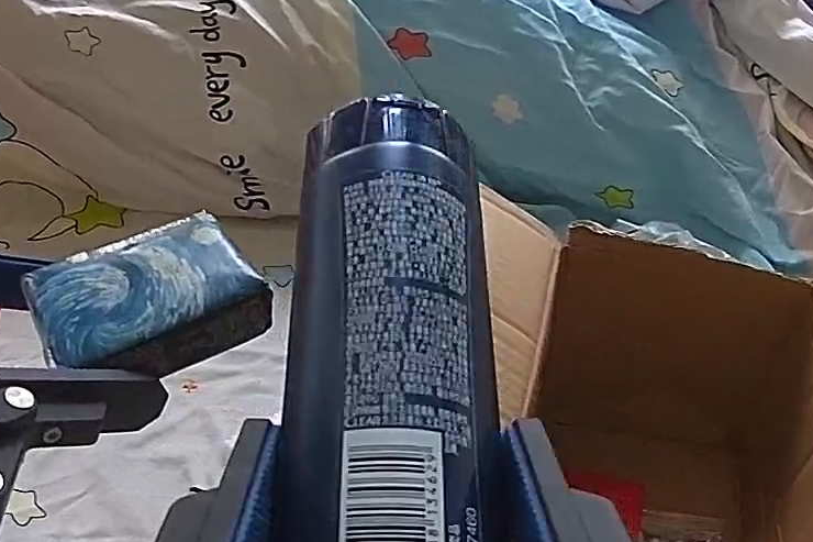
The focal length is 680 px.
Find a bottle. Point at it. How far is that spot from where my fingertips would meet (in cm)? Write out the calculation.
Where the fingertips would meet: at (394, 455), depth: about 12.9 cm
Bottle: at (388, 351), depth: about 11.2 cm
Ahead = object depth - fingertip depth = 11.2 - 12.9 = -1.7 cm
Right of the fingertips: about -0.1 cm
Down from the fingertips: about -2.3 cm
Straight-line distance = sqrt(ahead^2 + right^2 + down^2) = sqrt((-1.7)^2 + (-0.1)^2 + (-2.3)^2) = 2.9 cm
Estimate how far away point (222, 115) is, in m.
0.55
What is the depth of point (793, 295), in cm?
33.7
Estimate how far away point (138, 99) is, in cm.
54.6
